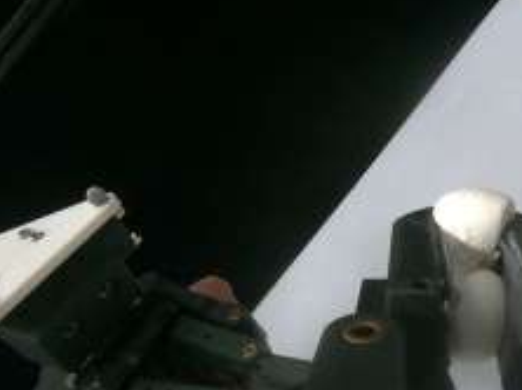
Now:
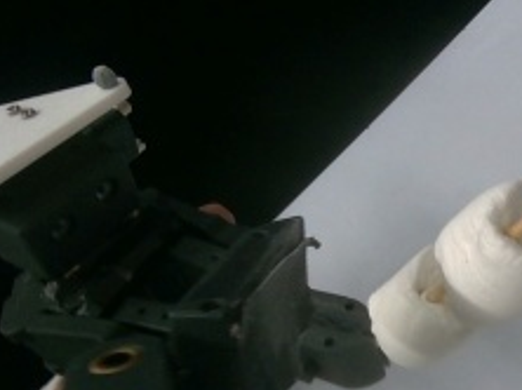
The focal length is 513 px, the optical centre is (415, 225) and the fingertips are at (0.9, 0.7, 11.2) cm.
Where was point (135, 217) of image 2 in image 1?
[137, 304]
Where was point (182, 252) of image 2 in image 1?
[179, 332]
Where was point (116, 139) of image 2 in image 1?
[113, 241]
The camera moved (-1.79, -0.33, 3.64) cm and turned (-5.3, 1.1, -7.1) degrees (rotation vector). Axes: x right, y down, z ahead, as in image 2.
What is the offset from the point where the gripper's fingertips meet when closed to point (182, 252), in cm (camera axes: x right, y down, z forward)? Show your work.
In image 1: (179, 332)
Lens distortion: too large to triangulate
Depth by eye ≈ 18.4 cm
Right of the camera = (x − centre x) × depth ÷ focal length = (182 − 415) × 18.4 ÷ 513 = -8.4 cm
Down from the camera = (y − centre y) × depth ÷ focal length = (252 − 225) × 18.4 ÷ 513 = 1.0 cm
Offset = (right, down, depth) − fingertips = (-8.4, 1.0, 18.4) − (0.9, 0.7, 11.2) = (-9.3, 0.3, 7.2) cm
Would the fingertips close on that exact spot? no
